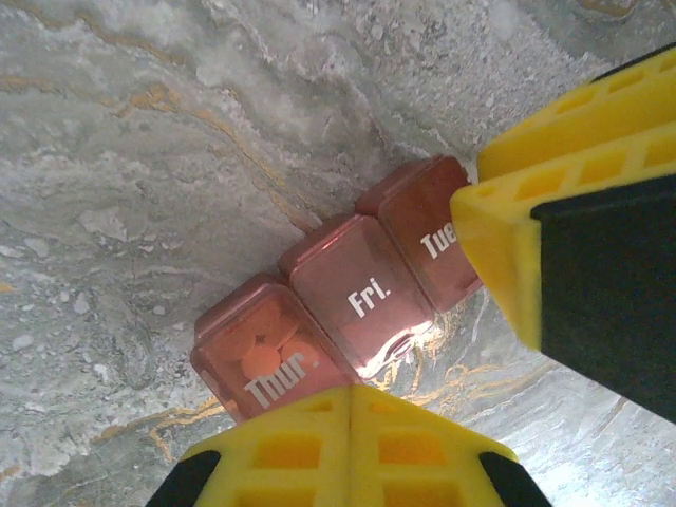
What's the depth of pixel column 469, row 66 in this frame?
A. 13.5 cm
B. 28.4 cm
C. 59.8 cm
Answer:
A.
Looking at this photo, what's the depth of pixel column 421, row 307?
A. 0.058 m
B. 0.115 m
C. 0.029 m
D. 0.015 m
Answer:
B.
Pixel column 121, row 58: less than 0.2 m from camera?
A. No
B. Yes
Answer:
B.
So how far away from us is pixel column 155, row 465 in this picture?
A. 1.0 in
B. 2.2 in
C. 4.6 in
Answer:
C.
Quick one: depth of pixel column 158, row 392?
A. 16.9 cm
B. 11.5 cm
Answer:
B.
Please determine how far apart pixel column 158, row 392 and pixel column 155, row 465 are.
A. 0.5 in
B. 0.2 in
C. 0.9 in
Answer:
C.
